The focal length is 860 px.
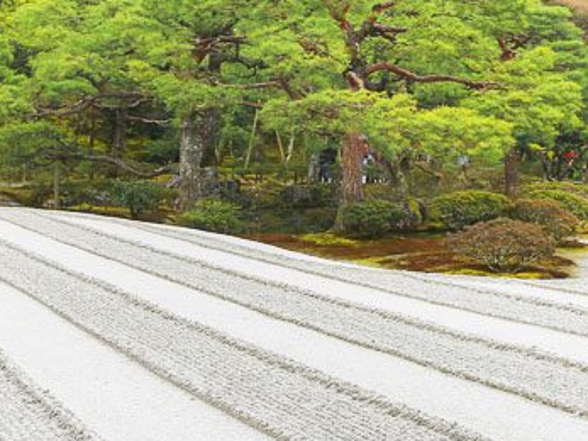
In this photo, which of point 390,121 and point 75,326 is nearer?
point 75,326

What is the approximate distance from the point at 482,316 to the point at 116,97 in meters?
9.77

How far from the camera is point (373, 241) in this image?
11.8 m

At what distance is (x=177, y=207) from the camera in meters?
13.6

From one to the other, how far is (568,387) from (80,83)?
10534 mm

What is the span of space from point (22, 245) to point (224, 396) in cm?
549

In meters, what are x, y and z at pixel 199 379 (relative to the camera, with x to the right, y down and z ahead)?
(-0.46, 0.78, 4.40)

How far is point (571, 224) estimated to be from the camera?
1167cm

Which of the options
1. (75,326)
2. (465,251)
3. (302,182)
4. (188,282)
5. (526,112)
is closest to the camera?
(75,326)

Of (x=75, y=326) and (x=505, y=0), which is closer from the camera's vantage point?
(x=75, y=326)

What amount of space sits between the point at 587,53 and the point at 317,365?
1400cm

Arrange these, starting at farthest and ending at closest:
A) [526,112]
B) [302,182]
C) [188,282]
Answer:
1. [302,182]
2. [526,112]
3. [188,282]

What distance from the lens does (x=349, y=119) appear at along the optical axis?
10.9m

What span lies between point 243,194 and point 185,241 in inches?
163

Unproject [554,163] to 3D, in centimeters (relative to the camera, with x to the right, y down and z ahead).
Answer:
(630, -138, 2041)

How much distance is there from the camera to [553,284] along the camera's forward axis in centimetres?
728

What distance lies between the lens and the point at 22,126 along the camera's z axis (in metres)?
13.5

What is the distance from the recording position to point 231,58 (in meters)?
13.8

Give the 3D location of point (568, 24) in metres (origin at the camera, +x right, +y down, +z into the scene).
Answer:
(5.37, -3.83, 16.34)

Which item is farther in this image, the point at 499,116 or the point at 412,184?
the point at 412,184

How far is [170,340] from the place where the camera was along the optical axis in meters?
5.23

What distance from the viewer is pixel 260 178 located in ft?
53.7

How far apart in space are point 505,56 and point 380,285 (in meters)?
10.2
